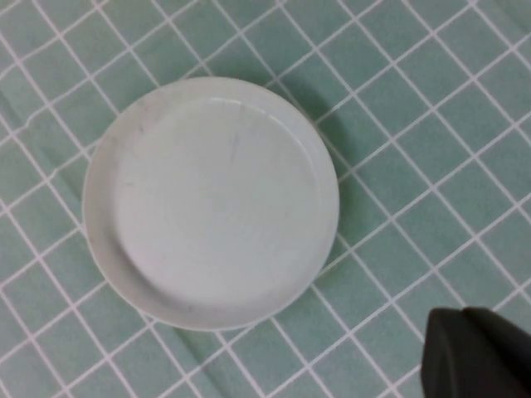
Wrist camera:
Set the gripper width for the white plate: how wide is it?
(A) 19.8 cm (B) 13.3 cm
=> A
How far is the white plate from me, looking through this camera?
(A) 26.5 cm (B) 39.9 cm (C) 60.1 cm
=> B
